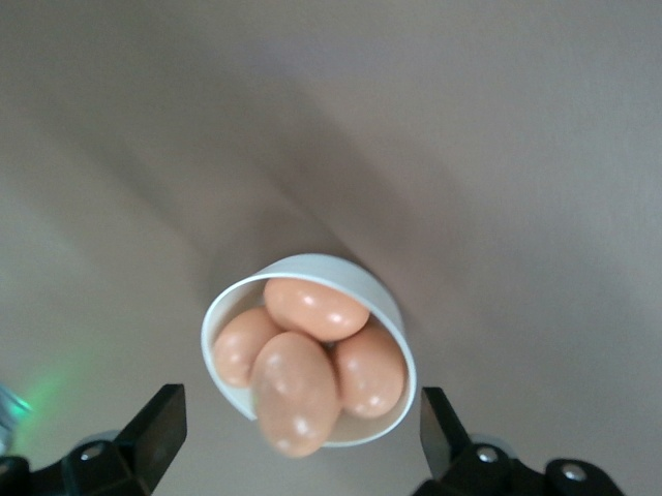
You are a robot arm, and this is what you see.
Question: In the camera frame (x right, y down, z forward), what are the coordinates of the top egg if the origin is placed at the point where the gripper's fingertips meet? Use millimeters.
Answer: (-8, 10, 30)

